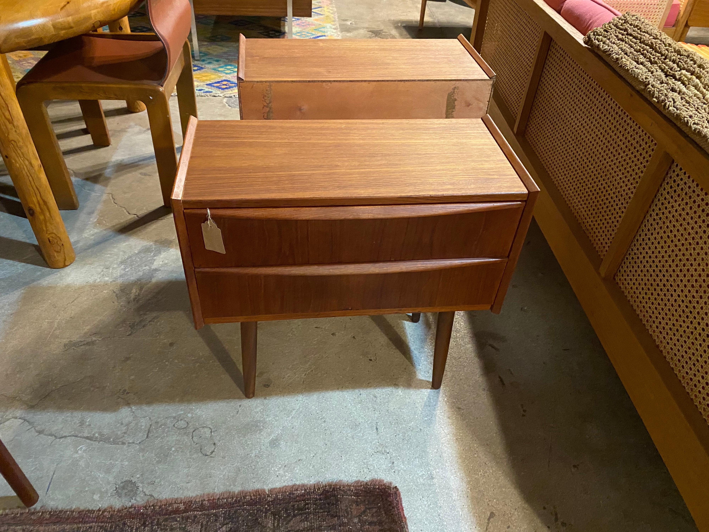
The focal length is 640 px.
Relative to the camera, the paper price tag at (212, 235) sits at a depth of 38.3 in.
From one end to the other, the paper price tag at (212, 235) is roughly 2.7 in.
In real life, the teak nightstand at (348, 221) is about 22.9 in long.
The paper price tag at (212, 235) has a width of 1.1 in.
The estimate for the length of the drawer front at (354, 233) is 20.4 in.
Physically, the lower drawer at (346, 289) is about 20.0 in in length.
